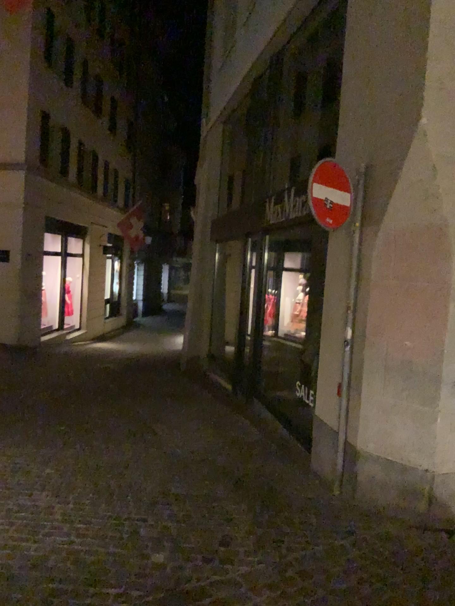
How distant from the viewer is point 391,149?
3.72m

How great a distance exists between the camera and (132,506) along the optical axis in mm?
3609

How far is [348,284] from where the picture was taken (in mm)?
4277

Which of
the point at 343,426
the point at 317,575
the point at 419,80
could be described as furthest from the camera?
the point at 343,426

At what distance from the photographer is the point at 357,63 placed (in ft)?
14.3

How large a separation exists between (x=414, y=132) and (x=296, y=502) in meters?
2.83

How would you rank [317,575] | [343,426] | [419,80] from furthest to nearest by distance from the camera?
[343,426], [419,80], [317,575]

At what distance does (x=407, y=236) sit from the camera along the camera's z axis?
3678 mm

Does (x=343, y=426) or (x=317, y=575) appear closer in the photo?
(x=317, y=575)

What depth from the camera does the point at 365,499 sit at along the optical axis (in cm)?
393

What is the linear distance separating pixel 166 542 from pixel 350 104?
3.73 meters

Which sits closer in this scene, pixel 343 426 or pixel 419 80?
pixel 419 80

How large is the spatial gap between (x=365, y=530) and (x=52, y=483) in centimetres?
235

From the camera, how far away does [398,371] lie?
3.77m

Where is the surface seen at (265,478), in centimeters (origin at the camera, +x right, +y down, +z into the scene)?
(34, 158, 439)

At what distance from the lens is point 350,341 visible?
4.15 metres

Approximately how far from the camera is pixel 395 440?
148 inches

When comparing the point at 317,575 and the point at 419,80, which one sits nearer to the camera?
the point at 317,575

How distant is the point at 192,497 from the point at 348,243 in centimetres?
243

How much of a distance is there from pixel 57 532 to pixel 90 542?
253 mm

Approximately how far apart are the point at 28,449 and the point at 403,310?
3.49m

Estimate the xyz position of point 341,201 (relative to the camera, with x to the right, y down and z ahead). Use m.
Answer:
(0.88, -0.73, 3.89)

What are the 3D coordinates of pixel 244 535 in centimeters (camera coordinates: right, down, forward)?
(11, 154, 327)
